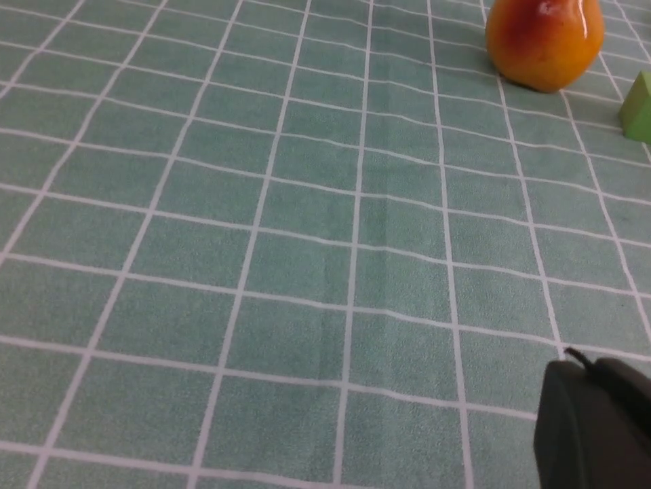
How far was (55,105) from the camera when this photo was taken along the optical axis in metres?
0.34

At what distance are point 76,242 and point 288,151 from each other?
0.417ft

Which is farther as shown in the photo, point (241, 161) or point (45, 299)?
point (241, 161)

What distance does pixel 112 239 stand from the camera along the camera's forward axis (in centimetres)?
28.1

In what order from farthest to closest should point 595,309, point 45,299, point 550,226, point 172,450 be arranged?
point 550,226
point 595,309
point 45,299
point 172,450

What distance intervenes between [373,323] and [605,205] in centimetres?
18.6

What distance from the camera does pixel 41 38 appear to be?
391mm

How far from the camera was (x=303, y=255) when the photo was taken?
0.29 m

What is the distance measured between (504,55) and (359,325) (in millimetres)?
258

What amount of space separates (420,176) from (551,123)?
133 mm

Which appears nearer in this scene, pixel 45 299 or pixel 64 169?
pixel 45 299

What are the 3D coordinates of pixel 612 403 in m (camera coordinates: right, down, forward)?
(0.046, 0.025, 0.097)

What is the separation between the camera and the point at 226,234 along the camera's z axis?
0.967 feet

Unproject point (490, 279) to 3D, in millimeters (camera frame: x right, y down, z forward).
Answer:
(82, 17, 303)

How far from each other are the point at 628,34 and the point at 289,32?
1.100 ft

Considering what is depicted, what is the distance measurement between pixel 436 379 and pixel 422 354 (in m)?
0.01

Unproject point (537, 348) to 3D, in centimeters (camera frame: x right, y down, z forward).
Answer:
(9.7, 4.7, 27.6)

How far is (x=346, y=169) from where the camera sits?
34.8 cm

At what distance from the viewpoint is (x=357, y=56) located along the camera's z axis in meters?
0.45

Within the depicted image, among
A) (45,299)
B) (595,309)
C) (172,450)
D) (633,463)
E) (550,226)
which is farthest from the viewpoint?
(550,226)

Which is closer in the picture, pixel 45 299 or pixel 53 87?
pixel 45 299

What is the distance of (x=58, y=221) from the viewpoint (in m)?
0.28

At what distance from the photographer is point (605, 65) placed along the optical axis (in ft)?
1.68
